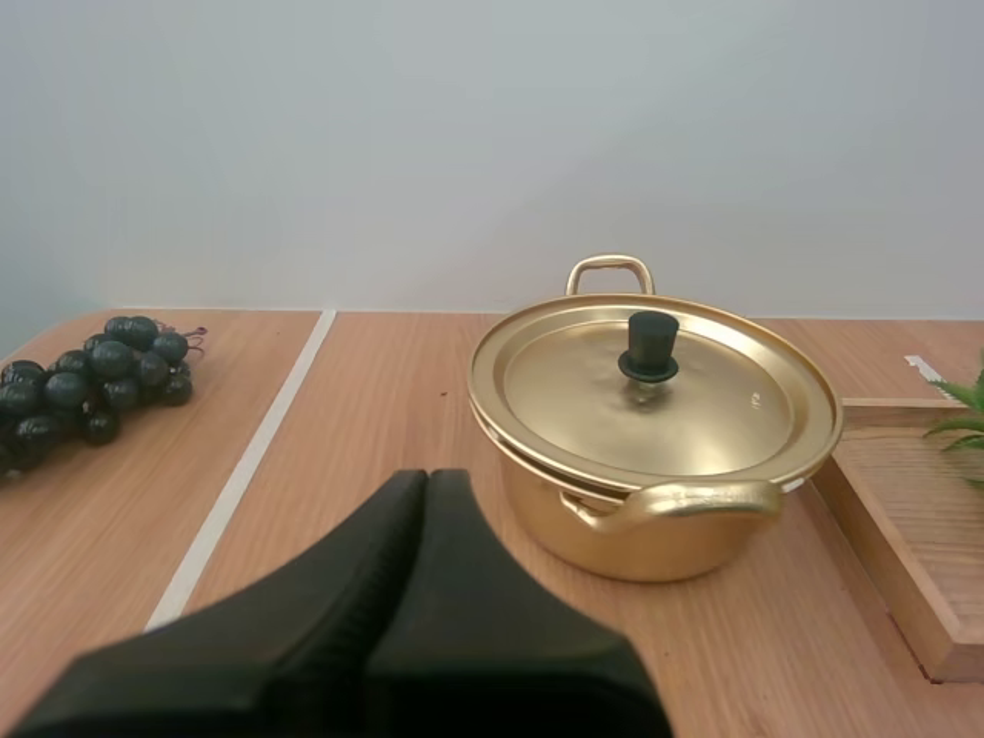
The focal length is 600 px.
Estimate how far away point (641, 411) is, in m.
0.260
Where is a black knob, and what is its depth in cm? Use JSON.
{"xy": [648, 345], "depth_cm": 26.9}
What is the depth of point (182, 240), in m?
0.471
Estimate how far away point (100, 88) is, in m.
0.411
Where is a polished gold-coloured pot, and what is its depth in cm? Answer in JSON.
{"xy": [657, 531], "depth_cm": 23.5}
